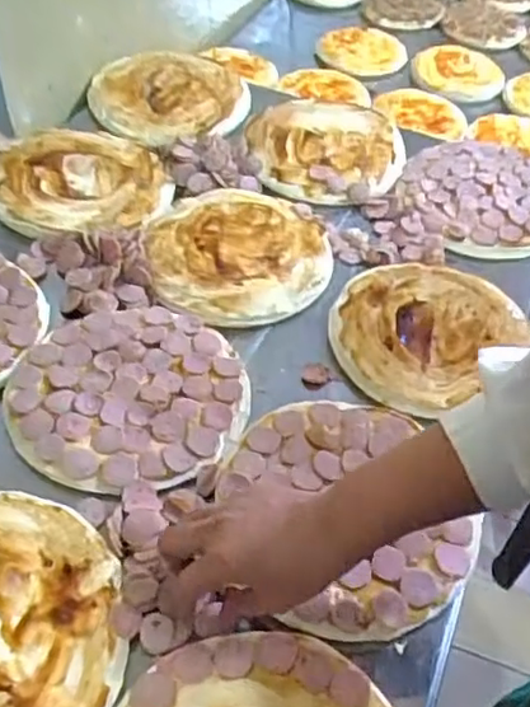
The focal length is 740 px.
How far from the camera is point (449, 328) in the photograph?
71.7cm

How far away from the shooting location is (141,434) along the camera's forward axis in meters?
0.60

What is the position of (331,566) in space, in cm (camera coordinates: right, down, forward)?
(4.1, 13.3, 45.9)

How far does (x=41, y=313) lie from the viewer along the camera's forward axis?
705 millimetres

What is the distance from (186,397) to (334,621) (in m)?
0.22

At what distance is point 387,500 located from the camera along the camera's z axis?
0.46m

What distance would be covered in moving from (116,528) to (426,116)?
868mm

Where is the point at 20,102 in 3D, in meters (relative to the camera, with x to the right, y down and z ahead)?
(-0.293, -0.302, 0.896)

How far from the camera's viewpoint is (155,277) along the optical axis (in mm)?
756

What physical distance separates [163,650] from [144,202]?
51.1 cm

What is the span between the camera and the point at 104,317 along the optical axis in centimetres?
70.9

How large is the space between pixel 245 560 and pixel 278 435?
6.83 inches

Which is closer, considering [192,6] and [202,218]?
[202,218]

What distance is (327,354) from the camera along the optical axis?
28.27 inches

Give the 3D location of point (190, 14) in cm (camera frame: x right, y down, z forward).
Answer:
(-12.4, -56.3, 123.1)

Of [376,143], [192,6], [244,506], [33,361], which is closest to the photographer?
[244,506]

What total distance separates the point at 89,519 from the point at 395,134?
64.9cm

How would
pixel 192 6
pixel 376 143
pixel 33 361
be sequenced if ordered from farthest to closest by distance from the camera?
pixel 192 6 → pixel 376 143 → pixel 33 361

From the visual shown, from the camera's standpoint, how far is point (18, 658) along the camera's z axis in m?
0.48

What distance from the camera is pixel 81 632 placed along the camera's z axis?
493 millimetres

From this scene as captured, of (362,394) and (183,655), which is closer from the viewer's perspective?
(183,655)

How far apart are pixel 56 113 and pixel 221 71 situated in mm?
231

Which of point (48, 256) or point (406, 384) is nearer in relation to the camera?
point (406, 384)
